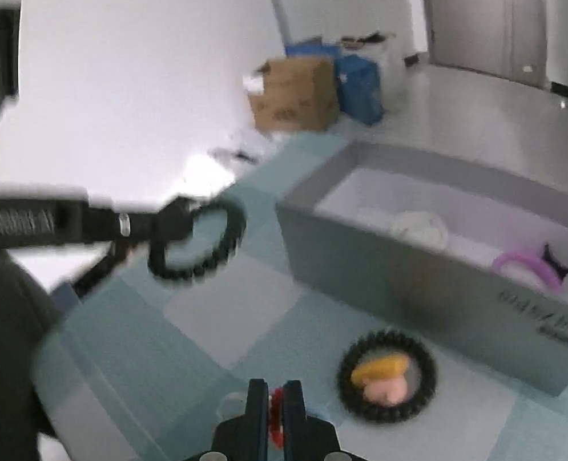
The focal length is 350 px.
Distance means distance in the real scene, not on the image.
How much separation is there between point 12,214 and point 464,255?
0.240 meters

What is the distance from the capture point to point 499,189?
0.634 ft

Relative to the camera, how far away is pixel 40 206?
0.280ft

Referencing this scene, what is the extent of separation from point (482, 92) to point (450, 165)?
1.931m

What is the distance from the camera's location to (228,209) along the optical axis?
186 millimetres

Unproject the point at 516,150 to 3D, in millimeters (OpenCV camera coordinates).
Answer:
(889, -355, 1129)

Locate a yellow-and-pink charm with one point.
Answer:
[386, 377]

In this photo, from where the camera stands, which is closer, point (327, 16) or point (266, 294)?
point (266, 294)

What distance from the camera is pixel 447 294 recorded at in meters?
0.148

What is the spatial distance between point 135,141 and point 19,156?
13.72 inches

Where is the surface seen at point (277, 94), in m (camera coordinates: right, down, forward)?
(-0.020, -0.445, 1.091)

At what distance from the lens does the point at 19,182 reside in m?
0.729

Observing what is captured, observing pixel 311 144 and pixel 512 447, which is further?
pixel 311 144

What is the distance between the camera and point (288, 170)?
1.138 ft

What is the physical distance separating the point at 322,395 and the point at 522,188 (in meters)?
0.171

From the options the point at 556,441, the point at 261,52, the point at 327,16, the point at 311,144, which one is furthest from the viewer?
the point at 327,16

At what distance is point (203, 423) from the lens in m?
0.158

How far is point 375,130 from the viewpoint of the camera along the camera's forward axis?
1.365 m
